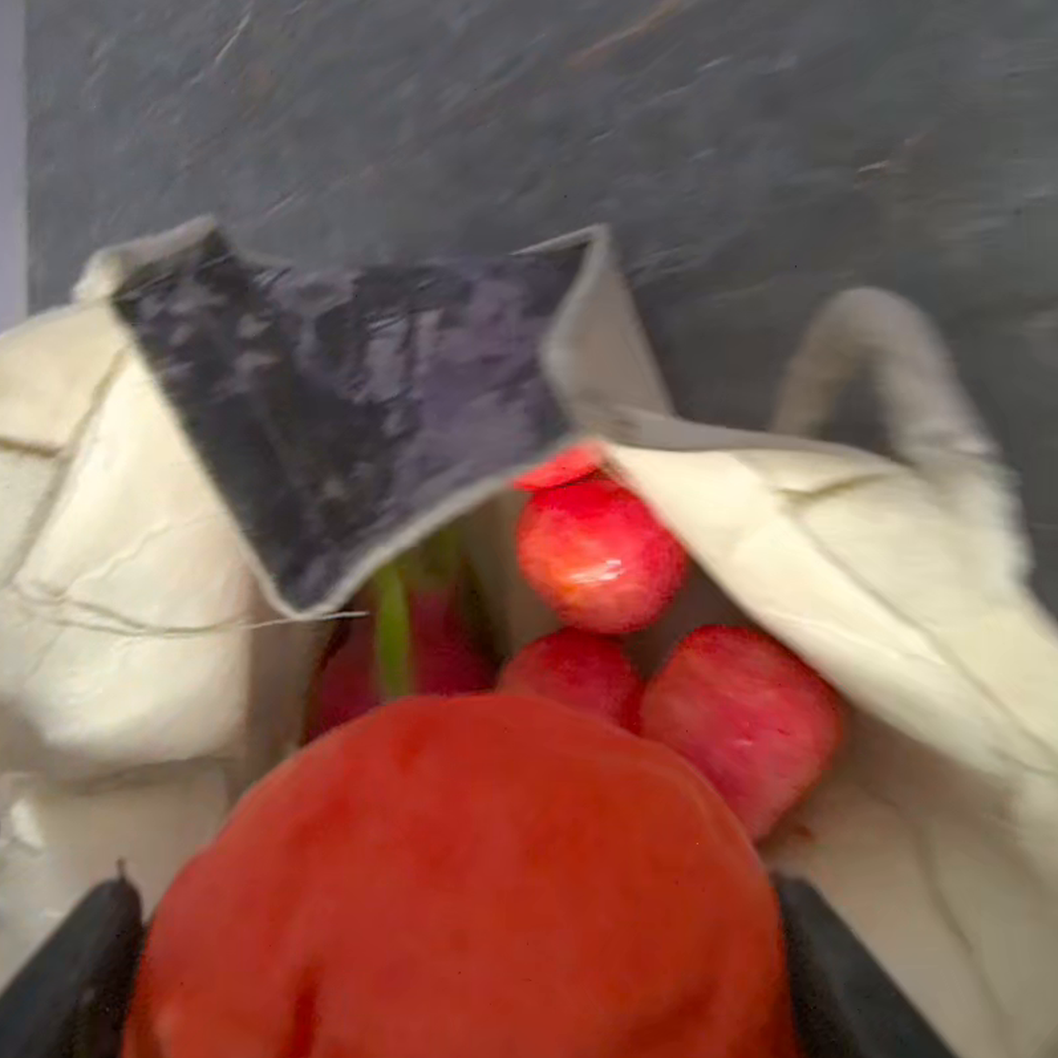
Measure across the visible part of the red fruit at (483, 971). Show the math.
Physical span ~ 5.8 cm
Edge pixels: (140, 971), (787, 971)
Span in pixels = 787 - 140 = 647 px
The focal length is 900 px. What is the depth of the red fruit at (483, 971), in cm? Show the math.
Depth = focal length * physical span / span in pixels = 900 * 5.8 / 647 = 8.1 cm
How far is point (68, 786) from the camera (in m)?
0.26
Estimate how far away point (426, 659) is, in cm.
33.5
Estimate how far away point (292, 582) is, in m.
0.18
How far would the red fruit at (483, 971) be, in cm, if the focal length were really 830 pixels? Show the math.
Depth = focal length * physical span / span in pixels = 830 * 5.8 / 647 = 7.4 cm
